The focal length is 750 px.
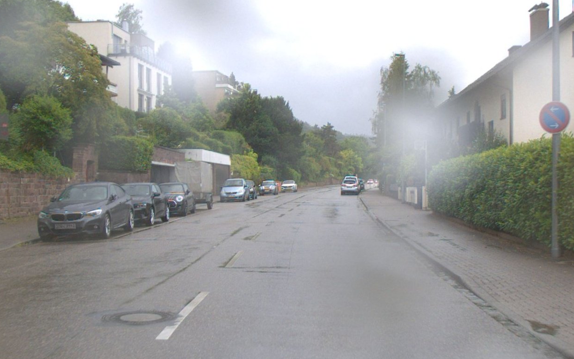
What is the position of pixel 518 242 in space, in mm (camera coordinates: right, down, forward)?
(5094, 1314, 16460)

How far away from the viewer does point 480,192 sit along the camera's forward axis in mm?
21362

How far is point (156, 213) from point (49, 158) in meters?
8.13

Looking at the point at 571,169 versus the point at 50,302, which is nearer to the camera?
the point at 50,302

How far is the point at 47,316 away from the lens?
8.60 metres

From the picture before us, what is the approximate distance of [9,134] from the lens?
2456 centimetres

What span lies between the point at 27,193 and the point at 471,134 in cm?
2710

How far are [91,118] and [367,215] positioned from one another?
16229 mm

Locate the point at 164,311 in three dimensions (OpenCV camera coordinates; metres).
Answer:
(-1.41, 1.45, 8.69)

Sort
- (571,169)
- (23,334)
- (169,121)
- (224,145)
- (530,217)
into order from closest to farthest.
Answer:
1. (23,334)
2. (571,169)
3. (530,217)
4. (169,121)
5. (224,145)

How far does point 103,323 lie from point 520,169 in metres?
11.2

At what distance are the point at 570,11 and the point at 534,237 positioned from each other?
82.4ft

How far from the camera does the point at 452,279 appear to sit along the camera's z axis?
11.6m

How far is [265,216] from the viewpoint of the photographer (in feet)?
95.4

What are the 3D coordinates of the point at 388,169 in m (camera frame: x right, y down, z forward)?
(9.42, -0.90, 69.09)

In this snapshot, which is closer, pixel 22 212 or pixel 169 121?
pixel 22 212

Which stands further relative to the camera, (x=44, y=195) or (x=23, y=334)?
(x=44, y=195)

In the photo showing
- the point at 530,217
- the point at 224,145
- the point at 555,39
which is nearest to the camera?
the point at 530,217

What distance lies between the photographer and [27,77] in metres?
35.7

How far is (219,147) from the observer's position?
70.1 meters

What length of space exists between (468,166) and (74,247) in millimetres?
11717

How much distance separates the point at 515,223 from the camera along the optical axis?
685 inches

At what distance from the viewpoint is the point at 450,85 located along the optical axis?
227 ft
